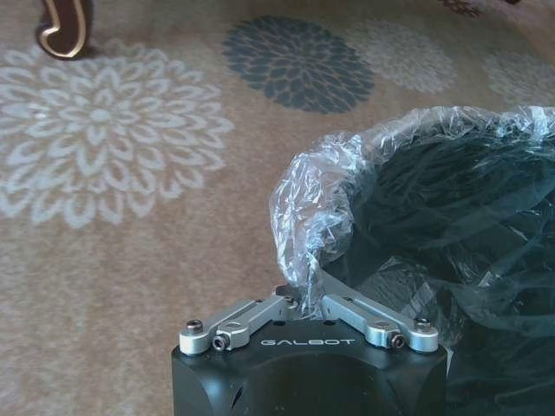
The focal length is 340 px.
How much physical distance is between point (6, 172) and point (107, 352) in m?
0.311

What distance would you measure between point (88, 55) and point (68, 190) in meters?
0.327

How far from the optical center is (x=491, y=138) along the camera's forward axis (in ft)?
0.645

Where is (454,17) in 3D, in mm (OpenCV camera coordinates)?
(625, -696, 1204)

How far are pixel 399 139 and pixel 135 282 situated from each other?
397 mm

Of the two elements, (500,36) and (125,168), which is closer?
(125,168)

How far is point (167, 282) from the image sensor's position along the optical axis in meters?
0.465

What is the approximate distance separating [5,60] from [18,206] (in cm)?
32.3

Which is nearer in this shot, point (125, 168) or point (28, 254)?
point (28, 254)

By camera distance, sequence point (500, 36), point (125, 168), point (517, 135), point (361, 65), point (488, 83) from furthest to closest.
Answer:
point (500, 36)
point (488, 83)
point (361, 65)
point (125, 168)
point (517, 135)

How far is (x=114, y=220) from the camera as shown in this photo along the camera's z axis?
0.494m

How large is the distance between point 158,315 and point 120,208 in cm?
17.4

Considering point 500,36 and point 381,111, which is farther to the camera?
point 500,36

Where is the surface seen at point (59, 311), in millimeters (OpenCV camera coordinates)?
(-269, 121, 414)

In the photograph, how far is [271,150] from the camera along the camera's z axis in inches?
25.42

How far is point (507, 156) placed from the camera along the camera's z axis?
209mm

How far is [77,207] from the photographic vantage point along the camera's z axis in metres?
0.491

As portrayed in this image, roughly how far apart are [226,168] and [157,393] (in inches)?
14.00

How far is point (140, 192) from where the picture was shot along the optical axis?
0.529 metres

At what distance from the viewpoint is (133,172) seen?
0.546 m

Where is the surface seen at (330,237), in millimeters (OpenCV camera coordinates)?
(24, 11, 159)

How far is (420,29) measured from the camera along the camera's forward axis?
3.568ft

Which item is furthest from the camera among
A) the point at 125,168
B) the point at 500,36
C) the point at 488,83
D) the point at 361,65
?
the point at 500,36
